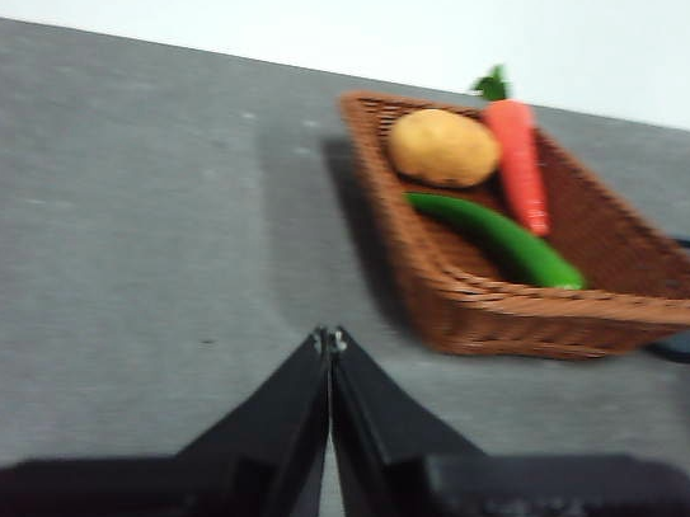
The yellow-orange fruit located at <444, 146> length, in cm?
9.0 centimeters
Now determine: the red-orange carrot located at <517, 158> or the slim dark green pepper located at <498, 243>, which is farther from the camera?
the red-orange carrot
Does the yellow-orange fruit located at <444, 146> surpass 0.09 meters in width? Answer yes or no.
no
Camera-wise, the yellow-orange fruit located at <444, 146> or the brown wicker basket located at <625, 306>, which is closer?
the brown wicker basket
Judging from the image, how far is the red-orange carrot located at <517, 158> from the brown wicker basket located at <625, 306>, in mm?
204 millimeters
